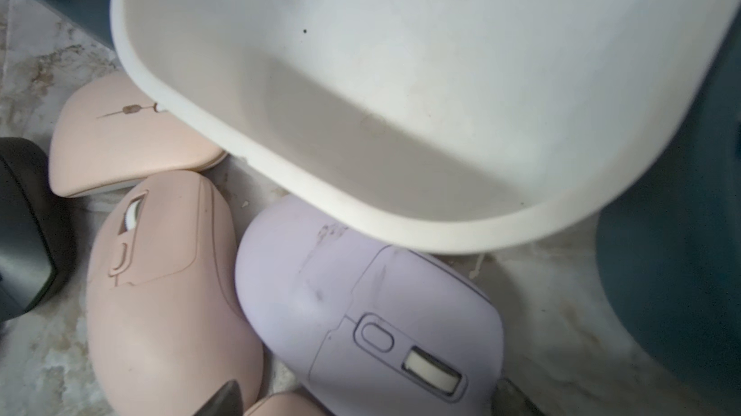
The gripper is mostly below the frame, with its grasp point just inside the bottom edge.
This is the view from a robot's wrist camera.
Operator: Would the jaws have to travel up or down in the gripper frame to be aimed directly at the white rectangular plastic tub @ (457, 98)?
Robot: up
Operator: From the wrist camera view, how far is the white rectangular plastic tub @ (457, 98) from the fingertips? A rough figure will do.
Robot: 11 centimeters
